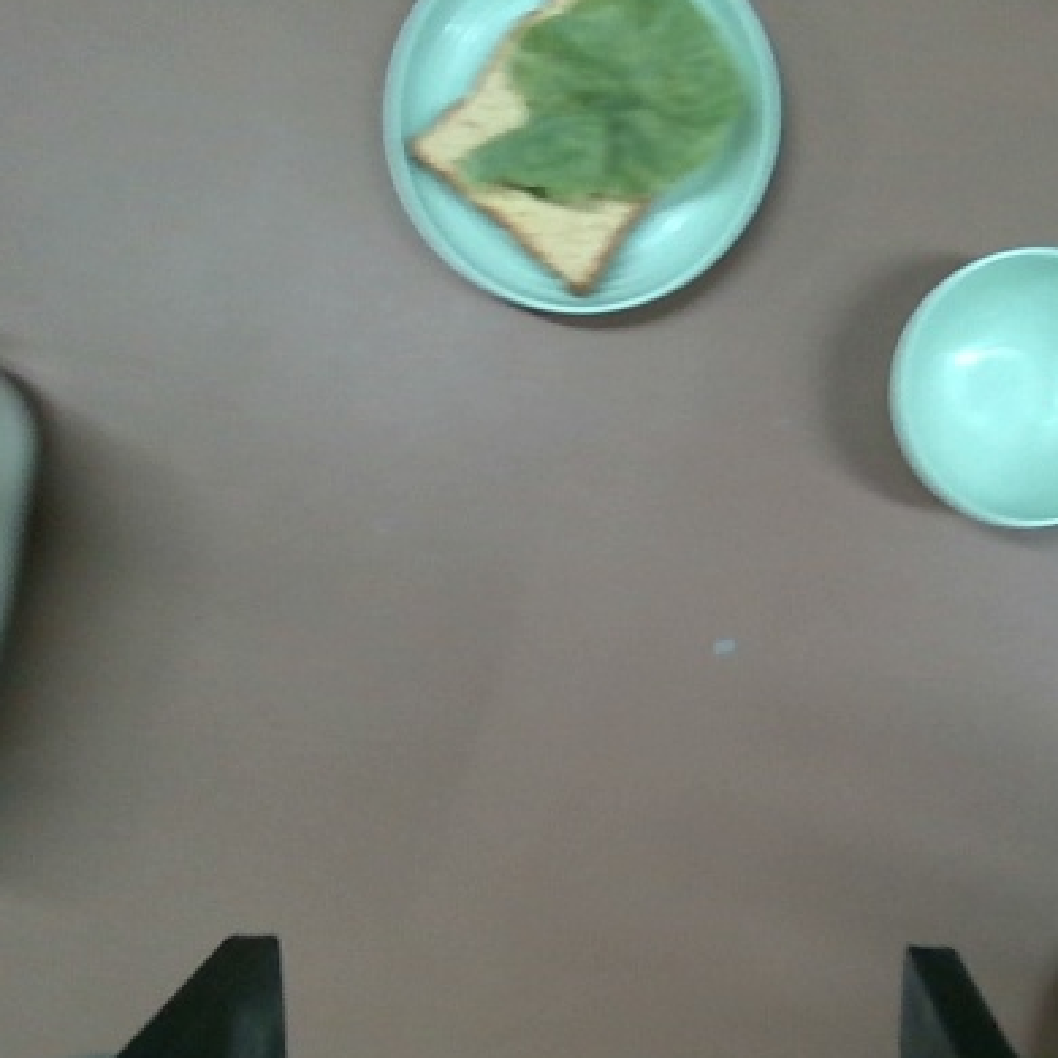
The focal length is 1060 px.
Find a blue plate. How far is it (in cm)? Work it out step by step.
Position in the image: (655, 267)
Endpoints: (383, 128), (779, 128)
Span in the image = 779 - 383 = 396 px
Physical span ≈ 20.6 cm
Distance from the camera = focal length · physical span / span in the image = 1060 · 20.6 / 396 = 55.1 cm
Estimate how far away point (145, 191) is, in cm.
56.7
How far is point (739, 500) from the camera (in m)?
0.574
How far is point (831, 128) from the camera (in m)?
0.557
